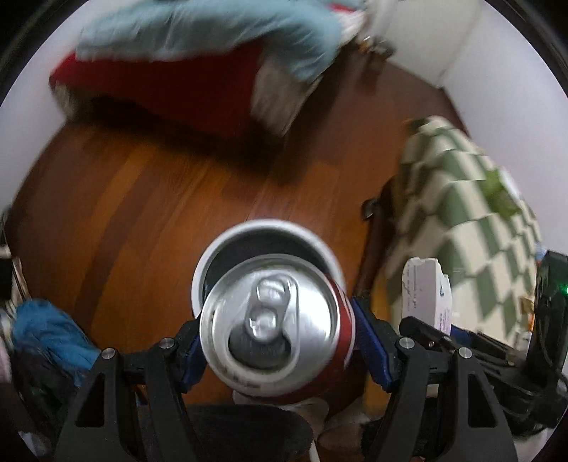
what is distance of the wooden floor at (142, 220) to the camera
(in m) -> Approximately 0.623 meters
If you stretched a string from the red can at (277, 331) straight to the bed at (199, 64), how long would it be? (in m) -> Approximately 0.693 meters
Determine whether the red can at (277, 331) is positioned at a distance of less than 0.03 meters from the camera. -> No
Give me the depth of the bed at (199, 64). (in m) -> Approximately 0.435 meters
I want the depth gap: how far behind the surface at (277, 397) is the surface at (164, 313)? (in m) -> Approximately 0.466 meters
